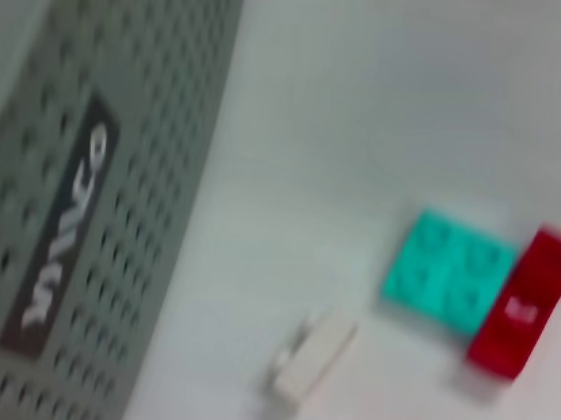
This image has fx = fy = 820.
depth reading for point (515, 58)	11.6 inches
depth reading for point (546, 362)	10.1 inches
depth reading for point (418, 178)	11.1 inches
depth reading for point (245, 400)	10.0 inches
depth reading for point (197, 367)	10.2 inches
depth reading for point (453, 176)	11.0 inches
straight-line distance point (245, 400) to point (515, 58)	5.9 inches
